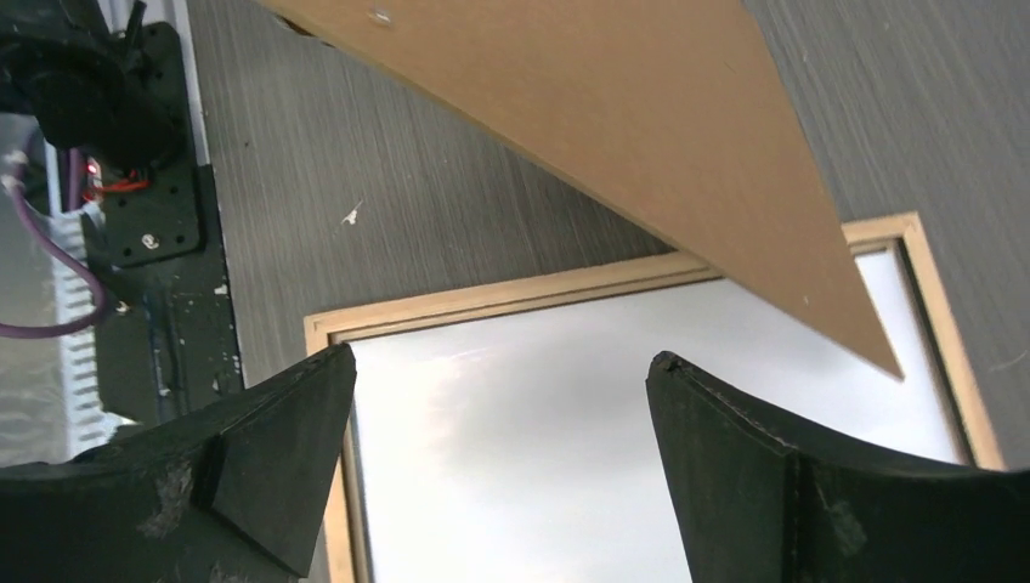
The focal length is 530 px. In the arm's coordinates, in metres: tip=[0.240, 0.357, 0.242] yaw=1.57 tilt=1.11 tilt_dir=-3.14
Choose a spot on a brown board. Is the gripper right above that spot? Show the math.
Brown board: pixel (627, 90)
Where the gripper would land: (506, 399)
Error right in the image ~ 0.043 m
Error up in the image ~ 0.089 m
Image right, in the arm's axes = (cos(yaw), sin(yaw)) = (cos(1.57), sin(1.57)) = (0.001, 1.000)
Image up, in the arm's axes = (-sin(yaw), cos(yaw)) = (-1.000, 0.001)
Move = error right * image right + error up * image up = 0.043 * (0.001, 1.000) + 0.089 * (-1.000, 0.001) = (-0.089, 0.043) m
Target = tip + move = (0.240, 0.357) + (-0.089, 0.043) = (0.151, 0.400) m
Distance to move = sqrt((-0.089)**2 + 0.043**2) = 0.099 m
Lined up (within 0.02 m)? 0.099 >= 0.02, so no
